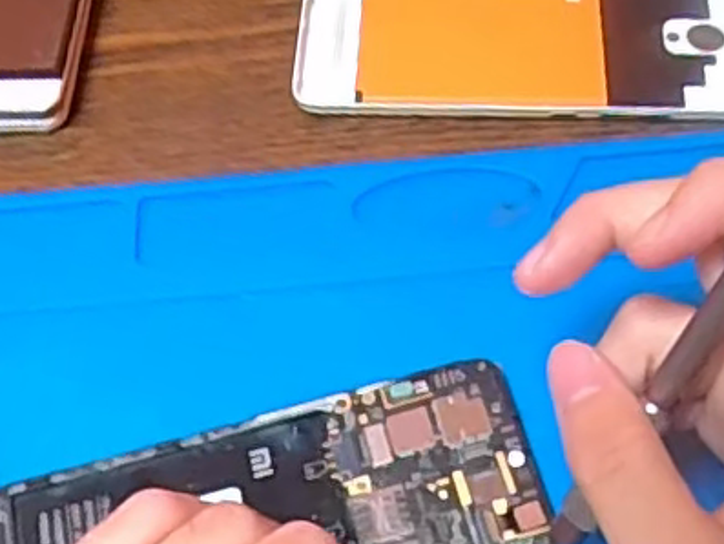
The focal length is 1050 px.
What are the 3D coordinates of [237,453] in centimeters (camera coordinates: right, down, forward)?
(-3.3, 4.8, 27.9)

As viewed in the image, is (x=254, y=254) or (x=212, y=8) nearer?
(x=254, y=254)

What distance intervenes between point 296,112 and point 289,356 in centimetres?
8.6

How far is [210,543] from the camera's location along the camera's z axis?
0.210 meters

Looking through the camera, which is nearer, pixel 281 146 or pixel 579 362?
pixel 579 362

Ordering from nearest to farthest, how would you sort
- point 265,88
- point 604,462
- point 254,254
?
point 604,462, point 254,254, point 265,88

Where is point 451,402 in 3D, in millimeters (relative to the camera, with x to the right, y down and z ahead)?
(24, 35, 277)

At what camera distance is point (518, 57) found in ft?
1.147

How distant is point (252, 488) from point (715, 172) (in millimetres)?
150

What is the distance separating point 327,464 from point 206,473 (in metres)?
0.032

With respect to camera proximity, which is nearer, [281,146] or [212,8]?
[281,146]

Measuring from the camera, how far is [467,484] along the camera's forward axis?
0.871 ft

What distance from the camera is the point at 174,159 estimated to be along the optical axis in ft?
1.118

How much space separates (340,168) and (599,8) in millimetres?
107

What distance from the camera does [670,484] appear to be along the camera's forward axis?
0.188 meters

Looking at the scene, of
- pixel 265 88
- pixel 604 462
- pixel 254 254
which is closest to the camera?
pixel 604 462

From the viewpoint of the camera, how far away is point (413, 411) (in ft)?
0.909

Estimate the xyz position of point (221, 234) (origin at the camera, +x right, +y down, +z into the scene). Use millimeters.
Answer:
(-42, -11, 321)

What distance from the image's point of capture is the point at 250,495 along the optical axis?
0.898 ft

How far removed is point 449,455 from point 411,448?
1.0 centimetres

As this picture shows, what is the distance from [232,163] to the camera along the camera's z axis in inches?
13.32

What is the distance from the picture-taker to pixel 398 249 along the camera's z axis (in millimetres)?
316

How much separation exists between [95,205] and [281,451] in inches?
4.13
